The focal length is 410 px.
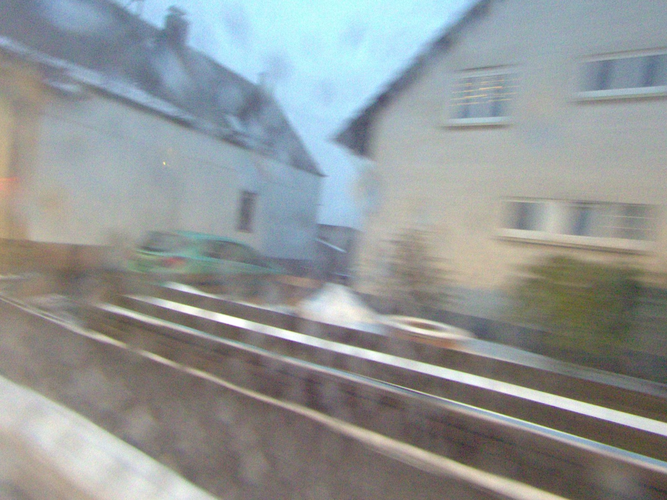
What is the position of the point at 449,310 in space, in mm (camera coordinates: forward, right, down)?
(9123, 2560, 1284)

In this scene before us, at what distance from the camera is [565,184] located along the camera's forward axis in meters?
8.12

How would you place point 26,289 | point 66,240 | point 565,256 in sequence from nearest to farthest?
point 565,256 < point 26,289 < point 66,240

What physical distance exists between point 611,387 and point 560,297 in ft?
4.50

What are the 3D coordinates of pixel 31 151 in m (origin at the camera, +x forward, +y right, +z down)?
(9.32, -6.94, -2.17)

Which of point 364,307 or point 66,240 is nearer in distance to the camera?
point 364,307

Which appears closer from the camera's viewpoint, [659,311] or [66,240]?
[659,311]

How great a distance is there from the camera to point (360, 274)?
10.3 meters

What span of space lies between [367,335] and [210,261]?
3.41 m

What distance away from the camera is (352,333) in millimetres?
6760

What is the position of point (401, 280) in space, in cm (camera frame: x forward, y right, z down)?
(803, 131, 57)

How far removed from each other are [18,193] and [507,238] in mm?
10800

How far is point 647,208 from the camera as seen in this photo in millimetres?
7500

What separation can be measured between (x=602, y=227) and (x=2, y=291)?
37.6 ft

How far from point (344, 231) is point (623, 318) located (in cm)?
1849

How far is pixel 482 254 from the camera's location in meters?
8.87

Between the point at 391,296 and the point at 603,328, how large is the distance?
3433 mm

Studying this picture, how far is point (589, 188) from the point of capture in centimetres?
789

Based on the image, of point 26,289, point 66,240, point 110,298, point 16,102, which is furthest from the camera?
point 66,240

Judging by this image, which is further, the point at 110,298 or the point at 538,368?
the point at 538,368

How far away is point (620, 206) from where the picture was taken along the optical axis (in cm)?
773

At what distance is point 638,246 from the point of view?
7525mm

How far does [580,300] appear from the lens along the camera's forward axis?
19.0 feet
